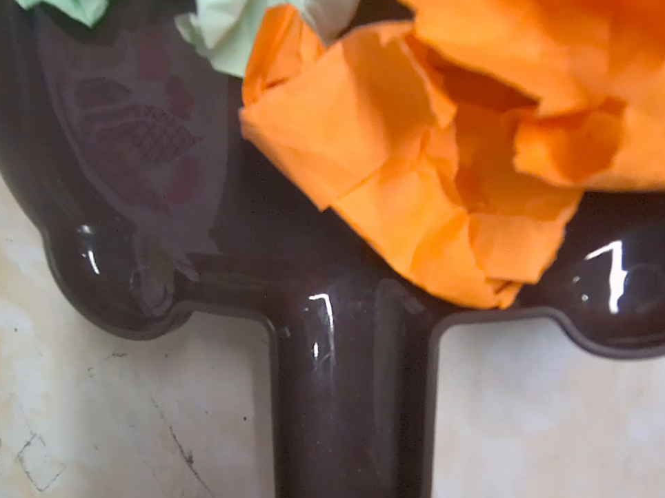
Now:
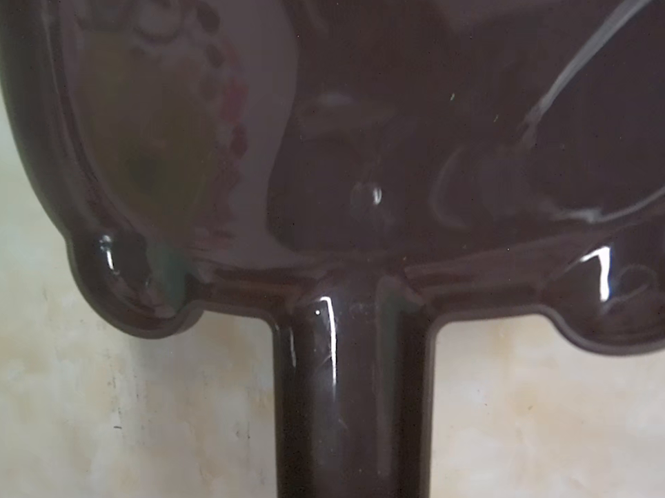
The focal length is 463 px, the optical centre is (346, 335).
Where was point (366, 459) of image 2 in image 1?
moved
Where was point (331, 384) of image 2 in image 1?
moved
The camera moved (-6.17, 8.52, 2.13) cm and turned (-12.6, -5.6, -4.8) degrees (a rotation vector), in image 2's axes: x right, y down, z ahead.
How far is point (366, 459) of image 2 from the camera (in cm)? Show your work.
Same point in image 1: it moved, so can't triangulate
Depth ≈ 7.9 cm
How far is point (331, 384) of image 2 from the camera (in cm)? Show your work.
Same point in image 1: it moved, so can't triangulate
Depth ≈ 7.9 cm
